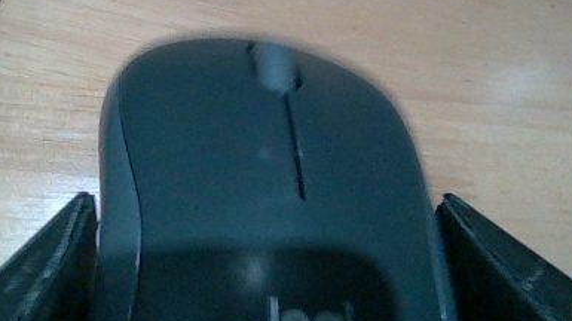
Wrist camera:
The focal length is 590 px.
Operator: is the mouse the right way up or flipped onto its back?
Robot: it's the right way up, with its buttons and scroll wheel showing.
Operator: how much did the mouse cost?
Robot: i can't tell what it cost from a photo.
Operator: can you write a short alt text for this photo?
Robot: a close-up of a dark computer mouse on a pale wooden surface, with dark gripper fingers at the lower edges.
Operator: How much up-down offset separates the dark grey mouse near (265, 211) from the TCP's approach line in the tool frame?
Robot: Looks like 0.5 inches up.
